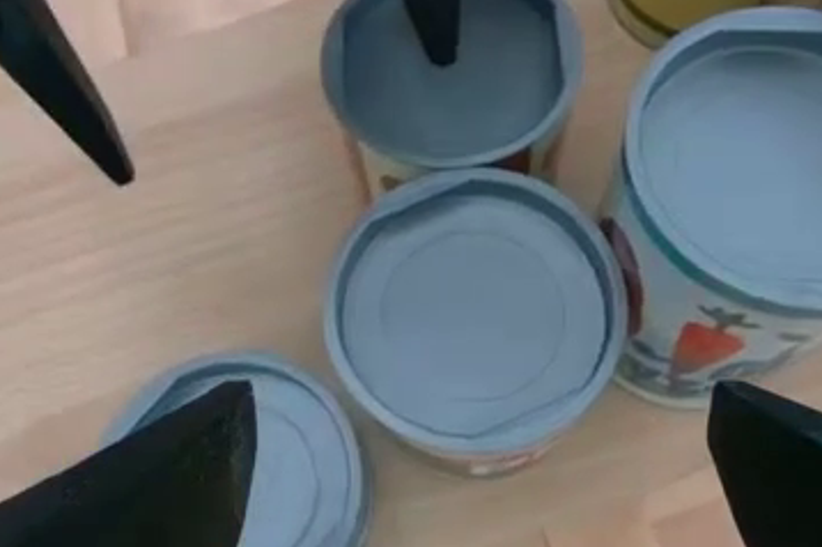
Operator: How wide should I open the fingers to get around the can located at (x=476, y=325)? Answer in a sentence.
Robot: That'd be about 63 mm.
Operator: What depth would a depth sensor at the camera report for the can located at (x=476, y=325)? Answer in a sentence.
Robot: I'd say 163 mm.
